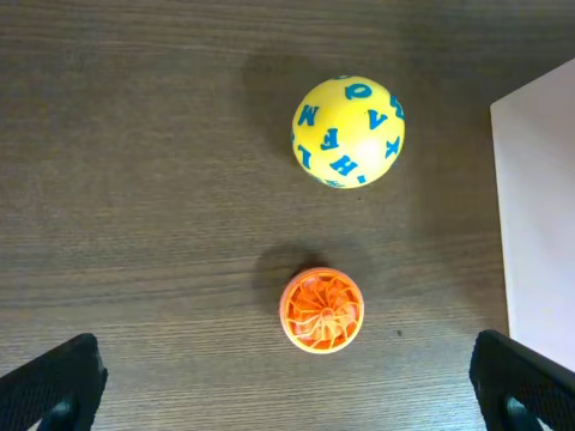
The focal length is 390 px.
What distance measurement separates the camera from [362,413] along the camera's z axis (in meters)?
0.258

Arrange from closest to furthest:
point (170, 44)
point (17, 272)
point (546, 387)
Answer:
point (546, 387) → point (17, 272) → point (170, 44)

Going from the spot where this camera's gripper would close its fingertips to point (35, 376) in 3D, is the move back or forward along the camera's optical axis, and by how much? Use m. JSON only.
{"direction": "back", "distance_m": 0.023}

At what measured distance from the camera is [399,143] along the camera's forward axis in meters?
0.218

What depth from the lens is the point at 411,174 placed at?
0.273 m

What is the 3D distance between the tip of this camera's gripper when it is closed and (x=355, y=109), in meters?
0.146

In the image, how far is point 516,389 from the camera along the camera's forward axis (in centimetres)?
7.7

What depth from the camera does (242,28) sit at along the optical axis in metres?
0.268

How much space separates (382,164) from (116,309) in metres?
0.186

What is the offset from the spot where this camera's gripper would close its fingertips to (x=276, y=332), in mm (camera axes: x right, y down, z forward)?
(-7, 43, 160)

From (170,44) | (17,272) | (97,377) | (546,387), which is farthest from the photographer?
(170,44)

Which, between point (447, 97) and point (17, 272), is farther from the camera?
point (447, 97)

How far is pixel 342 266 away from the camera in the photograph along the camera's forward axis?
26.3 cm

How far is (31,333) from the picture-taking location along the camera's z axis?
0.240 m

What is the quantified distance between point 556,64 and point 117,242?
344 millimetres

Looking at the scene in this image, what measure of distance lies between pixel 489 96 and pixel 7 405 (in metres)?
0.318

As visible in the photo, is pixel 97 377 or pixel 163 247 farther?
pixel 163 247

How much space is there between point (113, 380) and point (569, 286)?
280 mm

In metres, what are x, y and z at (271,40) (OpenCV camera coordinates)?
(-0.011, -0.122, 0.270)

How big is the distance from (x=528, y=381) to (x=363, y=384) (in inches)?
8.02

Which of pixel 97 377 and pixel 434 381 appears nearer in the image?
pixel 97 377

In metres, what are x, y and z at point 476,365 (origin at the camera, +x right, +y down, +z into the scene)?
(0.046, 0.037, 0.094)

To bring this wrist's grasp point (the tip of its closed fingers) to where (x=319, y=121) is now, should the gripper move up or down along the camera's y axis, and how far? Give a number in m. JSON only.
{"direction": "up", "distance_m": 0.085}

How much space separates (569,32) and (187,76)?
0.291 m

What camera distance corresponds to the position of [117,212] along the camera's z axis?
9.86 inches

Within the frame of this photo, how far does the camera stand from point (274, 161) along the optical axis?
0.264 metres

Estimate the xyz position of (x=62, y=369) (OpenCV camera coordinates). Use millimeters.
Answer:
(-46, 32, 79)
